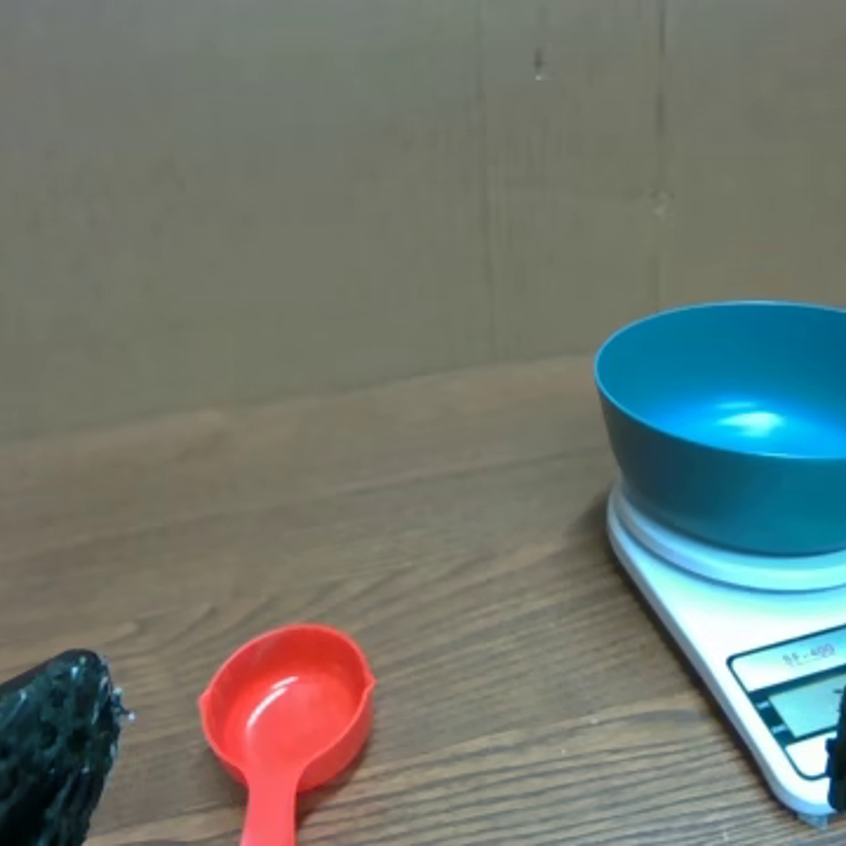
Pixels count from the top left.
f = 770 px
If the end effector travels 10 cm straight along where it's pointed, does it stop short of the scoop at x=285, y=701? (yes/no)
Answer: yes
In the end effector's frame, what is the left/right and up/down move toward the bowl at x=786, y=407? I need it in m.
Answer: 0.165 to the right, 0.106 down
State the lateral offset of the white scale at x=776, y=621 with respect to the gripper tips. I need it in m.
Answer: 0.120 to the right
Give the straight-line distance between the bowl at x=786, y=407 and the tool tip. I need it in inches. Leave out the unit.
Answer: 14.6
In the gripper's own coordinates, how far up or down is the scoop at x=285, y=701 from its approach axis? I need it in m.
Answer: 0.166 down
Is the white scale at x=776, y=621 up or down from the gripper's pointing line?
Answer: down
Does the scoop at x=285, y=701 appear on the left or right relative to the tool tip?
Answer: left
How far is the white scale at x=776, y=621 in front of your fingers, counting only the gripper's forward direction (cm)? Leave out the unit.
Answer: 17.9
